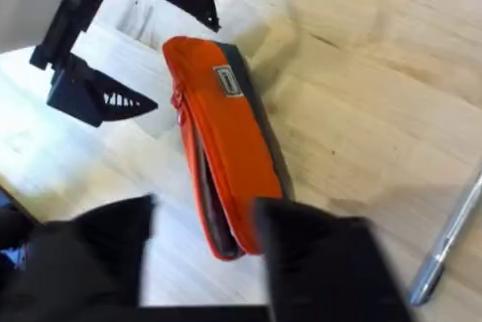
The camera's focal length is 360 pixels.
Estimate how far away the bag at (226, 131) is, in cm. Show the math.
Actual size ≈ 21.3 cm
Edges: (205, 40), (256, 254)
Size in the image = √((256 − 205)² + (254 − 40)²) = 220 px
Depth = focal length × actual size ÷ size in the image = 360 × 21.3 ÷ 220 = 34.9 cm
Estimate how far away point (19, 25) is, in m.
0.23
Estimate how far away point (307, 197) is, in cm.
36.7
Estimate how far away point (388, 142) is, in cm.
33.9
